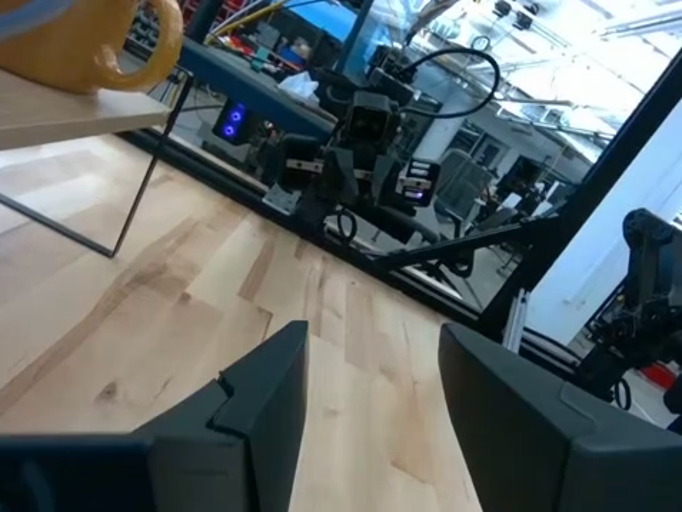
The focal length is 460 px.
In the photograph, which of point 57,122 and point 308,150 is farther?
point 308,150

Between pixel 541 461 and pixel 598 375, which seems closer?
pixel 541 461

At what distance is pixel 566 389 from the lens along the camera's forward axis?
7.1 cm

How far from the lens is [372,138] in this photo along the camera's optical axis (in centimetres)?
54.9

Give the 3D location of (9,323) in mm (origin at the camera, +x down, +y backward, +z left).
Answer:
(44, -295, 216)

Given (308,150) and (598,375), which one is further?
(598,375)

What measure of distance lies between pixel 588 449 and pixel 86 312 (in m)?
0.37

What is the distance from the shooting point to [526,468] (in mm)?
68

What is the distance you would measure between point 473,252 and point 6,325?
2.409 ft

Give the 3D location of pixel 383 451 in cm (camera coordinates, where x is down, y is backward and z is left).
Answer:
(17.8, -42.0, -3.9)

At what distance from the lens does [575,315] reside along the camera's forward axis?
439.2 cm

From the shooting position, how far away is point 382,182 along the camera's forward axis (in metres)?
0.54

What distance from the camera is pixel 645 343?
0.88 m

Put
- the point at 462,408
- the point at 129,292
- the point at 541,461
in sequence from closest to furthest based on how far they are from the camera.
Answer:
1. the point at 541,461
2. the point at 462,408
3. the point at 129,292

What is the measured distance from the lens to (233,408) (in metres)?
0.06

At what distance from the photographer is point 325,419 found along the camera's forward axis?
41.7 centimetres

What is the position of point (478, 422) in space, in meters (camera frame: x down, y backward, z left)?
(0.030, -0.084, -0.025)

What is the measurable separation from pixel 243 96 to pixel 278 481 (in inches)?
51.05

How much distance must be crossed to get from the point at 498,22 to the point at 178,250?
5332 millimetres

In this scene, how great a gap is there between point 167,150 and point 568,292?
438.4 cm

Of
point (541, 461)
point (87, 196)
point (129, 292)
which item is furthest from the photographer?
point (87, 196)

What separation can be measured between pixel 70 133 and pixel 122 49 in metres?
0.09

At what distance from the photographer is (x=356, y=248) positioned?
0.88 metres
